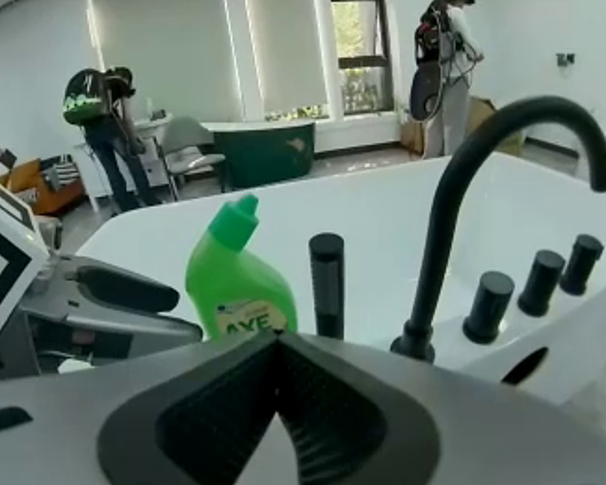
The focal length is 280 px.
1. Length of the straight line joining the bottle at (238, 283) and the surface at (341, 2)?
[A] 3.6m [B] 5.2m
[A]
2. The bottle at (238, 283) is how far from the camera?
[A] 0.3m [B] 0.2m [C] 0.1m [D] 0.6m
[B]
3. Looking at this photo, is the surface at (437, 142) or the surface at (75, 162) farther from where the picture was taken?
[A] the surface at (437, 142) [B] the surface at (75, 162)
[B]
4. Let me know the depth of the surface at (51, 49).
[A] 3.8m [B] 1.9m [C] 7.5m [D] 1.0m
[B]
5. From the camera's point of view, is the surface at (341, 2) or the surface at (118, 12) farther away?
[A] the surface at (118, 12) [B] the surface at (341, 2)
[B]
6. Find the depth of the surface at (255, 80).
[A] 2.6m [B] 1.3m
[A]
